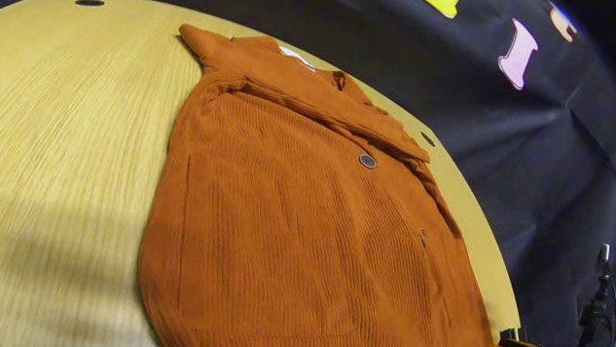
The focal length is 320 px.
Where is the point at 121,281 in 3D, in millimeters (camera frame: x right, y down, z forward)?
(-89, 57, 121)

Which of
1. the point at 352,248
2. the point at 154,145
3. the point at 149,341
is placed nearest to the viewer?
the point at 149,341

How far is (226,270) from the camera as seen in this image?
162 millimetres

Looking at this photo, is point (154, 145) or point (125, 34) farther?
point (125, 34)

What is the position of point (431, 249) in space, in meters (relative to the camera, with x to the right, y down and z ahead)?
(0.148, 0.086, 0.333)

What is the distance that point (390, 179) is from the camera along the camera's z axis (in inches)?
14.88

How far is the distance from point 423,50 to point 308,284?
776 mm

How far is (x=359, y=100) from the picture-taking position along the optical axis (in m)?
0.58

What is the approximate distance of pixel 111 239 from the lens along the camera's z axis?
13.3 centimetres

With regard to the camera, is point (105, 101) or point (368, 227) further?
point (368, 227)

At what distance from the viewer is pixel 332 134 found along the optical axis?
0.36m

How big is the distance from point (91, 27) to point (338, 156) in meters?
0.36

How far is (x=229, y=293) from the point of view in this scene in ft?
0.50

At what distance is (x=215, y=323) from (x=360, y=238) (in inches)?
6.00

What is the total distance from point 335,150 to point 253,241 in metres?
0.18

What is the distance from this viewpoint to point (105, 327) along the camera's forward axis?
0.10m

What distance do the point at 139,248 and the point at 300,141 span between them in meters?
0.20

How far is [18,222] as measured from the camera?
10.4 centimetres

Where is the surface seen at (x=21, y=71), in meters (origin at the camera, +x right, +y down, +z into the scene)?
(-0.232, -0.130, 0.180)

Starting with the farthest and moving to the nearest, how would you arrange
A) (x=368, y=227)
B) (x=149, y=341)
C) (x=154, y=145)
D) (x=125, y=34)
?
(x=125, y=34)
(x=368, y=227)
(x=154, y=145)
(x=149, y=341)

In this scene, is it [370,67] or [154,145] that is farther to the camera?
[370,67]

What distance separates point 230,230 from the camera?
18.2 centimetres

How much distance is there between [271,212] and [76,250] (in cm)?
13.1
